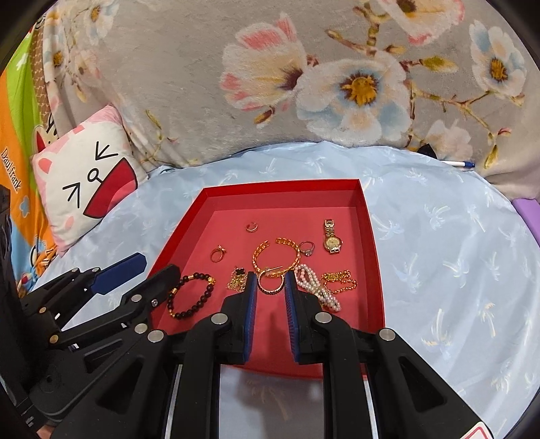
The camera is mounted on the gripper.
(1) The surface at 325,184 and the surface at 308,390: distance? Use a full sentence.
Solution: From the surface at 325,184 to the surface at 308,390 it is 0.249m.
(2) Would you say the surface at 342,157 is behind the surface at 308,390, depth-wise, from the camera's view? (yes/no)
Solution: yes
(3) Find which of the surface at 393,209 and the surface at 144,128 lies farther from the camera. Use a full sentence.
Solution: For the surface at 393,209 versus the surface at 144,128, the deeper object is the surface at 144,128.
